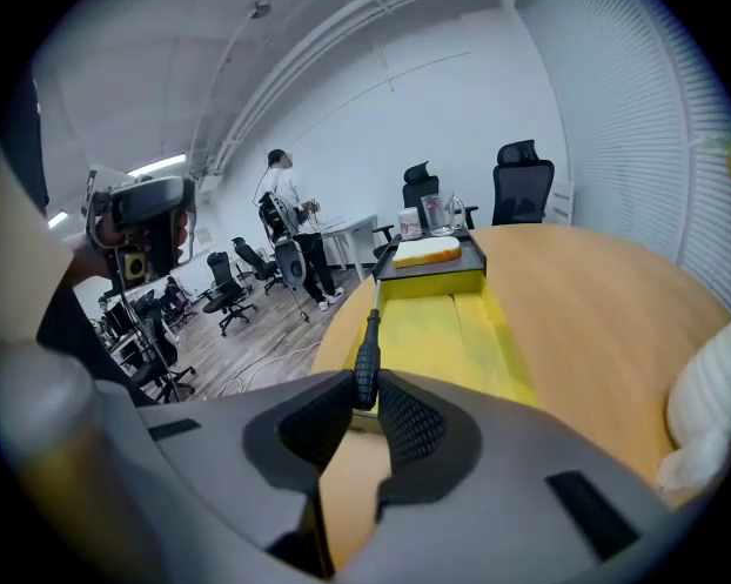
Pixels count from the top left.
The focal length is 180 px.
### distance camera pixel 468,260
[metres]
approx. 0.294 m

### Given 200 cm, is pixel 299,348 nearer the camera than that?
yes

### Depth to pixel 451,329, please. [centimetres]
approx. 24.6 cm

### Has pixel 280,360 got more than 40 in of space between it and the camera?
yes

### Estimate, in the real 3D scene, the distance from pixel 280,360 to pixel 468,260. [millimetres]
approx. 1589 mm

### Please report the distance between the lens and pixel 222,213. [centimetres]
approx. 434.7 cm

